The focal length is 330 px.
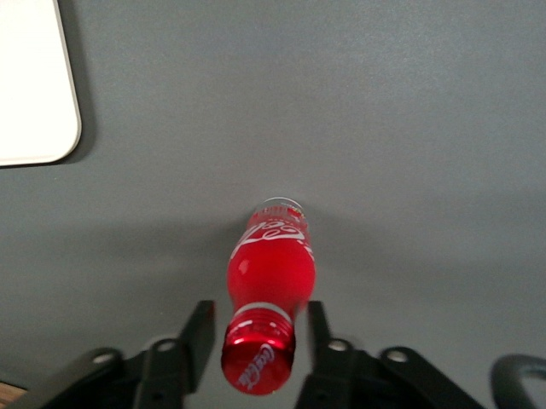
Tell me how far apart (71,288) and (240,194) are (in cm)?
18.9

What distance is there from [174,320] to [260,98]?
0.223m

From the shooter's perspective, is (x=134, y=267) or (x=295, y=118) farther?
(x=134, y=267)

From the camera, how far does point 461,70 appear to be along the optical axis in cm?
26.3

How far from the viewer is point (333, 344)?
10.8 centimetres

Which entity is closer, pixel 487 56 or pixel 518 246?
pixel 487 56

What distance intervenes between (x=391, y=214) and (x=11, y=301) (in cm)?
36.9

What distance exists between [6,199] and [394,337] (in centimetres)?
38.2

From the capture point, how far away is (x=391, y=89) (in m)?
0.269

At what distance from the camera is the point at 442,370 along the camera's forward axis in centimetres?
32.2

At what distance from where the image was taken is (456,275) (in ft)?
0.985

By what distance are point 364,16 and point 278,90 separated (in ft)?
0.289

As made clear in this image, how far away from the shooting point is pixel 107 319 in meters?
0.319

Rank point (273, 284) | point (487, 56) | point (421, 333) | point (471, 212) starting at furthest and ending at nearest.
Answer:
1. point (421, 333)
2. point (471, 212)
3. point (487, 56)
4. point (273, 284)

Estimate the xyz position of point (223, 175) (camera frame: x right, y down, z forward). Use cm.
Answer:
(-4.6, -2.6, 28.7)

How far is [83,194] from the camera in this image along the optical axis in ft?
0.961

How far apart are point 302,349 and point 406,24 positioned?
30.1 cm

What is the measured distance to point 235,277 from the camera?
6.57 inches

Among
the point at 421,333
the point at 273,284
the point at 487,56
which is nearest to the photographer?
the point at 273,284

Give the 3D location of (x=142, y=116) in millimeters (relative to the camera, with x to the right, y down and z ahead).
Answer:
(-114, -75, 278)

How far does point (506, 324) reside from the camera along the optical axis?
1.014 feet

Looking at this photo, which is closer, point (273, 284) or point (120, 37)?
point (273, 284)

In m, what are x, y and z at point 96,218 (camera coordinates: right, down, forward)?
(-0.164, 0.012, 0.298)
